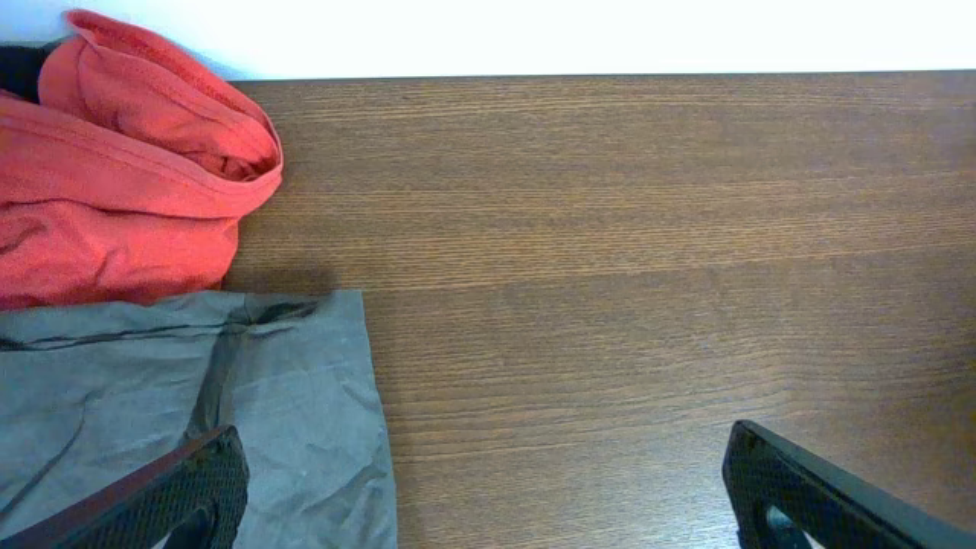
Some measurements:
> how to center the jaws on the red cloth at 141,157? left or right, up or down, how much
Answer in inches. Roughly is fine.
left 8; up 0
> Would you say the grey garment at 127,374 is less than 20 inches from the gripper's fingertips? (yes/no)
Yes
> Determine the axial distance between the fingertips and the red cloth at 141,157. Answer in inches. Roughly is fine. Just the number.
8
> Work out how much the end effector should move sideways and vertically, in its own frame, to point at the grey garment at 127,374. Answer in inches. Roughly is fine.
left 7; down 3
